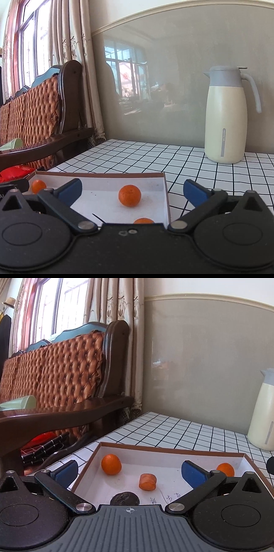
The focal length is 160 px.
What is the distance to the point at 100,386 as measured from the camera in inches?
23.20

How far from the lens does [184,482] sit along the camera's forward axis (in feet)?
0.89

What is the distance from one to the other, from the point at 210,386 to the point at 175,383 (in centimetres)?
15.2

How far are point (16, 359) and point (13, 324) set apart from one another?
68.9 cm

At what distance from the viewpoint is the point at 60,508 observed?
53 mm

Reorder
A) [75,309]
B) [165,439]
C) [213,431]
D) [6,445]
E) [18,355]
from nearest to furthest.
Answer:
[6,445]
[165,439]
[213,431]
[75,309]
[18,355]

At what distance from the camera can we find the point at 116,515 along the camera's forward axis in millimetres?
54

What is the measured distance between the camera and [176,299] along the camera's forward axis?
543 millimetres

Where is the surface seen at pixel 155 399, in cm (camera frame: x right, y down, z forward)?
(8.6, -7.1, 70.8)

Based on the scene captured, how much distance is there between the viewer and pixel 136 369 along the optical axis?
66.9 centimetres

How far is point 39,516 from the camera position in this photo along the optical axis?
4.5 centimetres

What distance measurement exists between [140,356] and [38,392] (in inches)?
23.82

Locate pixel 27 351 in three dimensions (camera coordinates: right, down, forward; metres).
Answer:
(-0.901, -0.547, 0.996)

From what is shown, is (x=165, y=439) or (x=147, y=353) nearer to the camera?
(x=165, y=439)

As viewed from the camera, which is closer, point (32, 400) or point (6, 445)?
point (6, 445)

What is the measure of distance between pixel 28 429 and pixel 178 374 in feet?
1.88

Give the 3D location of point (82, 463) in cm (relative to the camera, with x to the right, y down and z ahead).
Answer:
(-11.5, 10.1, 30.5)

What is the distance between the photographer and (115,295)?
590 millimetres

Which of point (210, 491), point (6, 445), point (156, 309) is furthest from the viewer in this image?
point (156, 309)

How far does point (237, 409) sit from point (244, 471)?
0.34 m

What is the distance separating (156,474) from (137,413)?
0.46 m

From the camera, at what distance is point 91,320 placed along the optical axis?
67.4 centimetres

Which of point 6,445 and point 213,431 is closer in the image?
point 6,445
